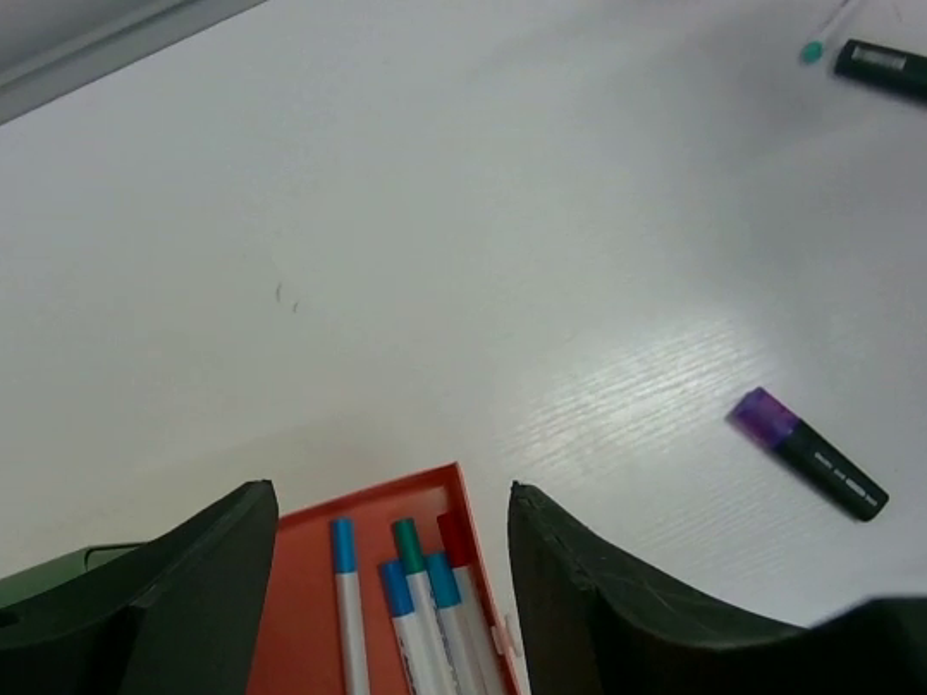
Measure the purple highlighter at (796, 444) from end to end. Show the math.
True span ≈ 10.6 cm
Edge pixels: (741, 400), (877, 510)
Span in the image = sqrt((877 - 741)^2 + (510 - 400)^2) = 175 px
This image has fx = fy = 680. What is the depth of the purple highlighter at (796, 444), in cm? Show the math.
Distance = focal length * true span / span in the image = 680 * 10.6 / 175 = 41.2 cm
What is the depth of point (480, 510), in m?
0.446
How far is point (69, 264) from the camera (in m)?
0.492
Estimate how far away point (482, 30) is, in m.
0.488
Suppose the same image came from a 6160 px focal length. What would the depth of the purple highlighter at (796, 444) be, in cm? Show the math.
Distance = focal length * true span / span in the image = 6160 * 10.6 / 175 = 373.1 cm
